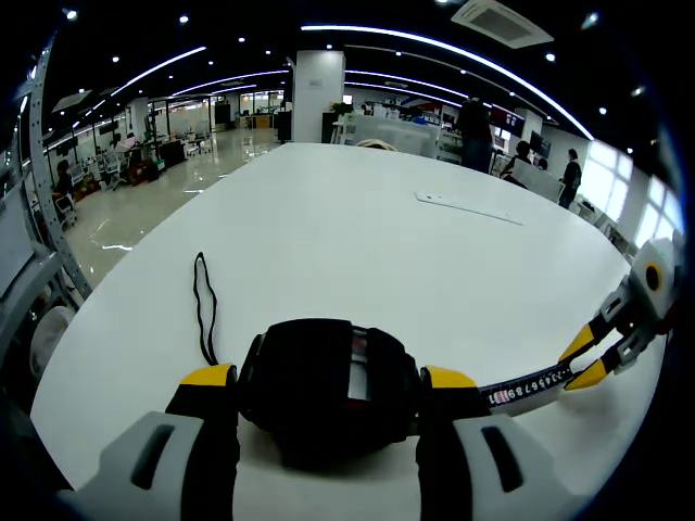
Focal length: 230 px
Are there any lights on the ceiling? Yes, there are long light strips and small round lights on the ceiling.
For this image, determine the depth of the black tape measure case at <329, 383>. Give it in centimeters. About 6.9 cm
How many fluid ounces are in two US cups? 16 fluid ounces
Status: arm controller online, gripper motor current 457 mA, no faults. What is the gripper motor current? 457 mA
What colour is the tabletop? White
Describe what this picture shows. A gripper holds a black tape measure above a white table while another gripper on the right holds the end of its pulled-out tape, with an open office and several people in the background.
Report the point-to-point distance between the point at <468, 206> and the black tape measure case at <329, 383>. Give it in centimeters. About 51.2 cm
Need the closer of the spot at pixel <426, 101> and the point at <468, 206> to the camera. The point at <468, 206>
